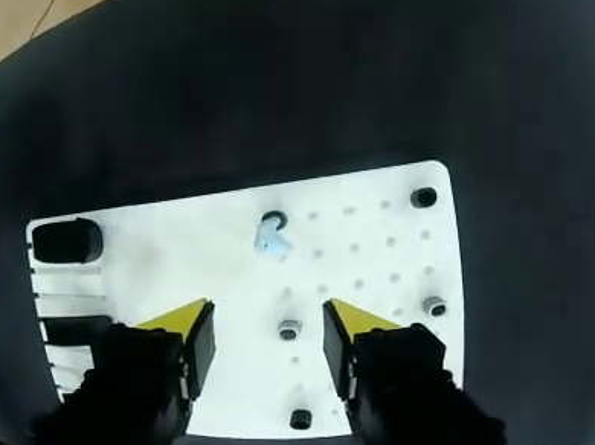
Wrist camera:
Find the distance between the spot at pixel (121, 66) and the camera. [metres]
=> 0.191 m
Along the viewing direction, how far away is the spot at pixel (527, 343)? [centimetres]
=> 16.7 cm
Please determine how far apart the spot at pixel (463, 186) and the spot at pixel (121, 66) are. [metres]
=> 0.246 m
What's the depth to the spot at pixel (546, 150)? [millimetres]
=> 167 mm
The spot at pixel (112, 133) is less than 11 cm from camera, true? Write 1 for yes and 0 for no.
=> 0
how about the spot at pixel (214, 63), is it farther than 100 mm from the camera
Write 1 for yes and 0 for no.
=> 1
